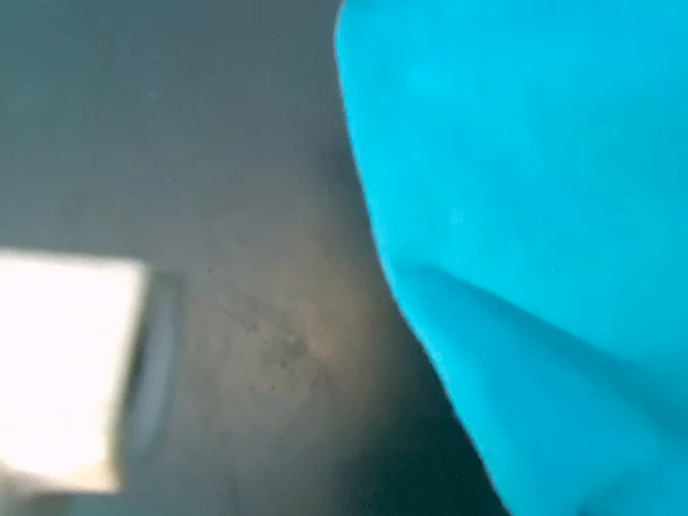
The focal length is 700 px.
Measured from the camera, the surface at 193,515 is 20.5 centimeters away.
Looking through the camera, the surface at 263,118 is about 16.2 centimeters away.
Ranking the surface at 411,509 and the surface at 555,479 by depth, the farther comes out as the surface at 411,509.
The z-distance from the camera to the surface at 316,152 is 15.5 centimeters.
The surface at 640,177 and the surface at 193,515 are 14.8 centimeters apart.
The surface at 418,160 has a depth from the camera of 12.4 centimeters.
